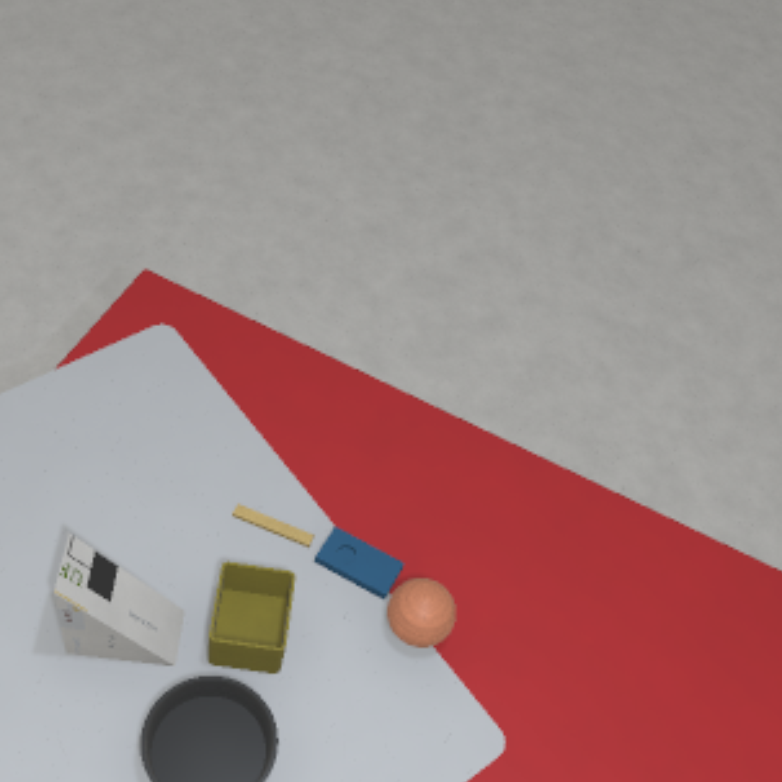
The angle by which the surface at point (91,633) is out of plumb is 0°.
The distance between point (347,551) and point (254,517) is 0.087 m.
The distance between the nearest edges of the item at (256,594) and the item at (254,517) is 0.052 m.
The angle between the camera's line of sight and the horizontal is 51°.
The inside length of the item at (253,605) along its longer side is 0.065 m.
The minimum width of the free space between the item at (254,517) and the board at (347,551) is 0.010 m.
